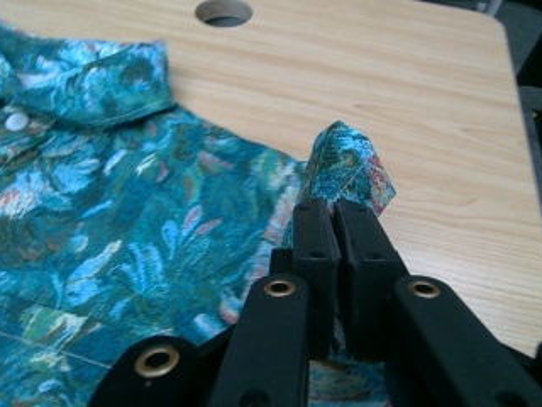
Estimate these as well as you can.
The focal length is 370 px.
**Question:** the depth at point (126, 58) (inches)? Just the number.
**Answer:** 9.2

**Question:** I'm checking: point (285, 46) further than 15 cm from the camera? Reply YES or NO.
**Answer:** YES.

